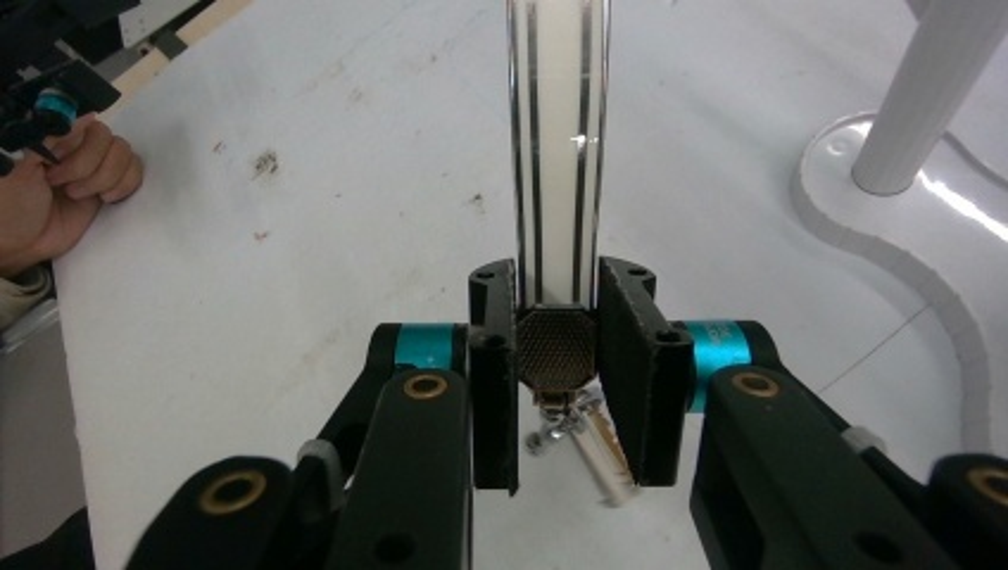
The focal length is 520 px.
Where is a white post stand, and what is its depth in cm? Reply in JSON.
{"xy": [964, 24], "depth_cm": 13.3}
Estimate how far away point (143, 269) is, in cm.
32.7
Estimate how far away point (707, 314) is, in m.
0.21
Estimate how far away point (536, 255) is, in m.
0.10
